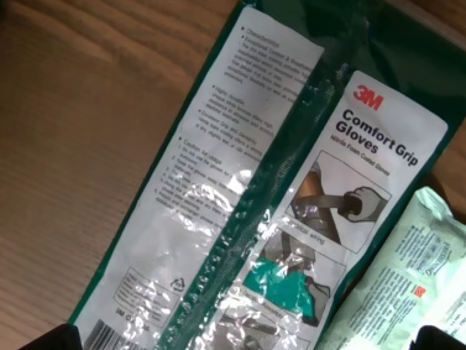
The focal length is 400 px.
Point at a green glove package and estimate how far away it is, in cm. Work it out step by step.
Pixel: (331, 98)
Edges: (155, 159), (351, 281)
Apparent size = √((351 − 155)² + (281 − 159)²) = 231 px
True size ≈ 12.9 cm
Depth = focal length × true size / apparent size = 400 × 12.9 / 231 = 22.3 cm
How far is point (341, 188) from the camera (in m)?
0.215
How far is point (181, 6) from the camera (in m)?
0.225
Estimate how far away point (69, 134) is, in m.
0.236
